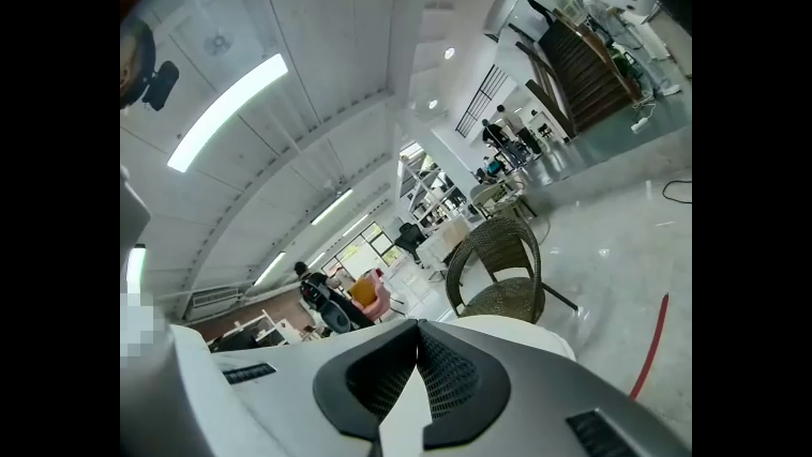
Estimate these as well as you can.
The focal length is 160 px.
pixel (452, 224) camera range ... 1.71 m
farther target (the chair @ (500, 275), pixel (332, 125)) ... pixel (332, 125)
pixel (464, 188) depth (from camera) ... 2.29 m
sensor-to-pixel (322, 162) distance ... 2.54 m
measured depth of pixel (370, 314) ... 2.06 m
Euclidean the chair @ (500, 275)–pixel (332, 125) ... 2.63 m
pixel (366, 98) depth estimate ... 1.98 m
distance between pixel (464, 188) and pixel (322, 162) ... 2.36 m
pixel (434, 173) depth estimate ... 2.70 m
